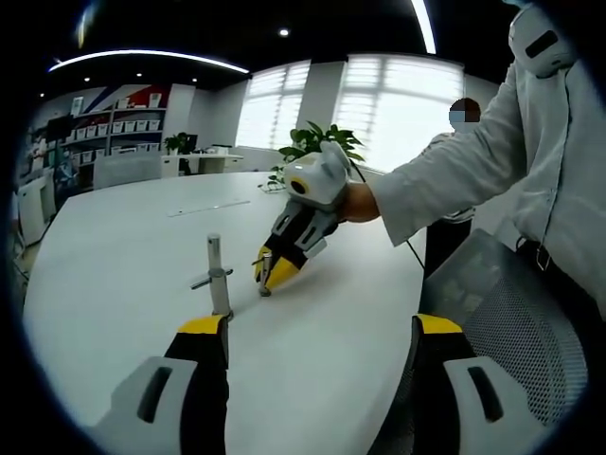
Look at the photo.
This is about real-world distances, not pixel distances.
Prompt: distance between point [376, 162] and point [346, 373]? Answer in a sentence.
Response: The distance is about 2.59 metres.

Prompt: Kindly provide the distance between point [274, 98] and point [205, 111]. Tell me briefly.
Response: Roughly 2.59 metres.

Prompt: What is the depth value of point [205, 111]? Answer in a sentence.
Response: I'd estimate 4.18 metres.

